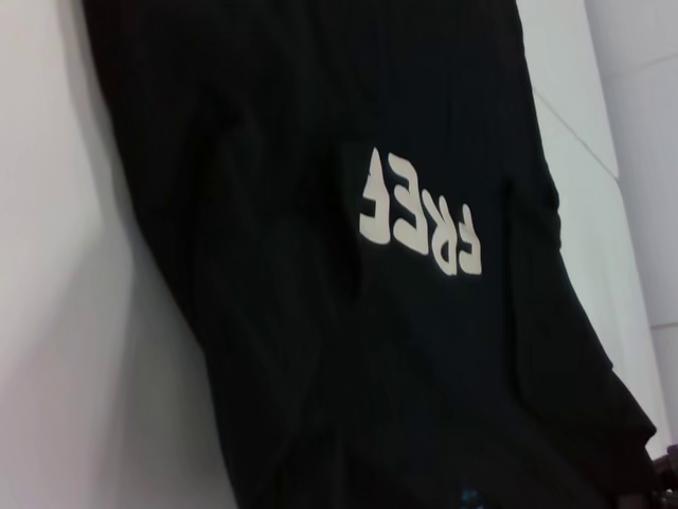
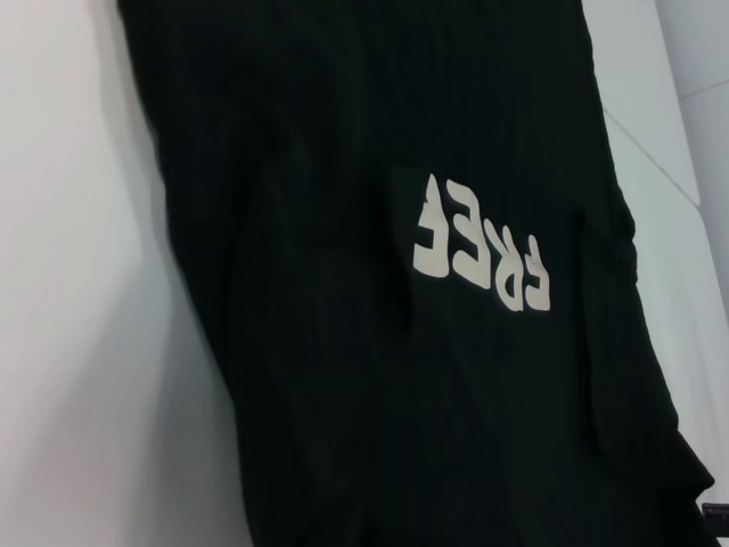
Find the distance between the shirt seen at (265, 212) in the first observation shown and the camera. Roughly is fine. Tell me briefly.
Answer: About 9 in.
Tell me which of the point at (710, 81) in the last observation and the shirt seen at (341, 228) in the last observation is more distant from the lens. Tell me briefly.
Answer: Probably the point at (710, 81) in the last observation.
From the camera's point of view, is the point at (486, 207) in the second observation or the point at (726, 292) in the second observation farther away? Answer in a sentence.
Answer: The point at (726, 292) in the second observation is more distant.
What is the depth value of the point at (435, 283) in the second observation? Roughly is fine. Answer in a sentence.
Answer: Its depth is about 12 in.
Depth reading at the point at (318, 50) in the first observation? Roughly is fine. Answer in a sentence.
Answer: I'd say 12 in.
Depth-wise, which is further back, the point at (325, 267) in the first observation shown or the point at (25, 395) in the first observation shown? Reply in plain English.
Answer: The point at (325, 267) in the first observation shown, by depth.
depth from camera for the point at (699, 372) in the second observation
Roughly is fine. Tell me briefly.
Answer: Close to 26 in.
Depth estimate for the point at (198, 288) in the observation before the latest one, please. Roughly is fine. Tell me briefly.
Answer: Somewhere near 8 in.
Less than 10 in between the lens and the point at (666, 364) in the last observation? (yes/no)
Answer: No
